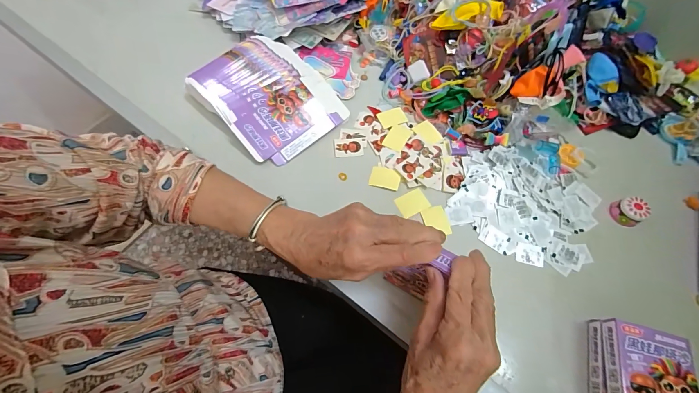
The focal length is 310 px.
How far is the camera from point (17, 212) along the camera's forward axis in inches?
7.72

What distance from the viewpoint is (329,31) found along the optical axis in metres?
0.50

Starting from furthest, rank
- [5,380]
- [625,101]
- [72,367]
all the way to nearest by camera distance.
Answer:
1. [625,101]
2. [72,367]
3. [5,380]

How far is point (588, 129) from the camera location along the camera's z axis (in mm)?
454

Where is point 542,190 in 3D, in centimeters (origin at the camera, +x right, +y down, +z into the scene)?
(24.6, -0.7, 39.4)

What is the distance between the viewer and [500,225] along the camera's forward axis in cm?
38.5

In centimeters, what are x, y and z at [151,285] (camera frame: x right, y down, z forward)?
(-17.5, 7.9, 27.3)

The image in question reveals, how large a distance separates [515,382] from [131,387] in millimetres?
346

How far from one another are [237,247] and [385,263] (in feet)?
2.93

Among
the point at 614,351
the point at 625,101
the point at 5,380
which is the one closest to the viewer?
the point at 5,380

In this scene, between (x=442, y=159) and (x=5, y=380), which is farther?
(x=442, y=159)

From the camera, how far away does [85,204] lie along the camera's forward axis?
9.66 inches

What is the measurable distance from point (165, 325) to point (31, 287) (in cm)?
10.4

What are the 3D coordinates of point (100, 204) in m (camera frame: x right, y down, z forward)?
(-0.210, 0.006, 0.260)

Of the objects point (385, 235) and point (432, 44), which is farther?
point (432, 44)

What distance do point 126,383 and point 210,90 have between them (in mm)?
348

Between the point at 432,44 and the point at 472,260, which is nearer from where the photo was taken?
the point at 472,260

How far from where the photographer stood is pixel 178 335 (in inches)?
10.82

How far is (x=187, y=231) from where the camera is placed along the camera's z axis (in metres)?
1.04

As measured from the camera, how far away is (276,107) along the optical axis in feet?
1.41

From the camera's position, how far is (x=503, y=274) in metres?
0.36

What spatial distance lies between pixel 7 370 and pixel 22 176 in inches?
4.59

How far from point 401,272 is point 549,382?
0.19 meters
